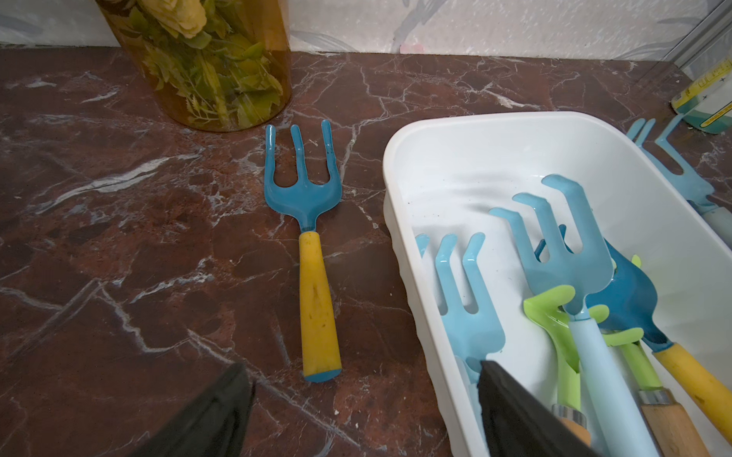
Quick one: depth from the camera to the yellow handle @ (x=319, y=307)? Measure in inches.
Approximately 7.2 inches.
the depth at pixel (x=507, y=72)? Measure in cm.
Pixel (x=507, y=72) sits about 40.5 centimeters away.
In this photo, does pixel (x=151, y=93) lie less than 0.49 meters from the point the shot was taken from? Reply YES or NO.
YES.
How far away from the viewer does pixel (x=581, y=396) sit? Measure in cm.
The depth is 20.3 centimeters.
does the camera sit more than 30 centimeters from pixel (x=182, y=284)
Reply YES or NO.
NO.
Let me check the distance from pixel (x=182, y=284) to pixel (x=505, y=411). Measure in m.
Best guess: 0.217 meters.
